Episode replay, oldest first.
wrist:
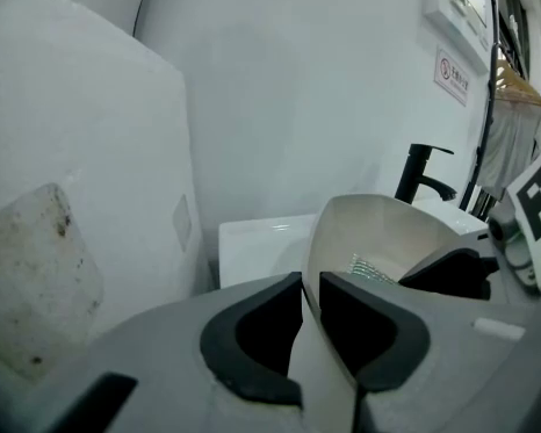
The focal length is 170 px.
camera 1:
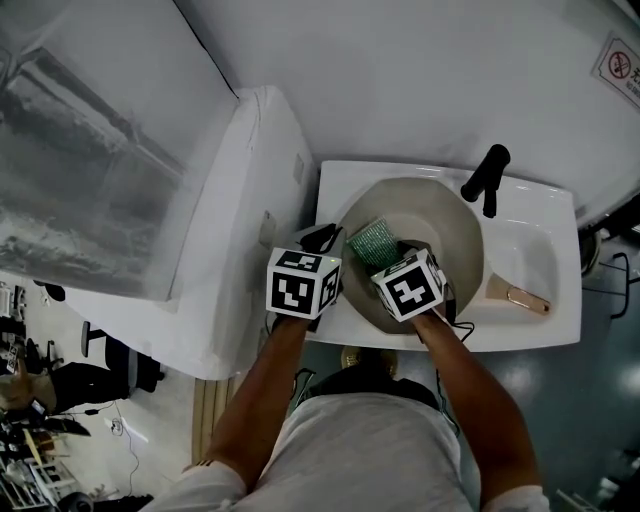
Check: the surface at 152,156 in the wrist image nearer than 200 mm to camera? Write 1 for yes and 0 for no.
1
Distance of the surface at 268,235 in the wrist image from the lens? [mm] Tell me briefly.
It's about 294 mm away.
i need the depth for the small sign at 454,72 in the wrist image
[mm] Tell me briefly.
Estimated at 231 mm.
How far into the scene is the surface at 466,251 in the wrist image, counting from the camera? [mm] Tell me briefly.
I'd estimate 95 mm.
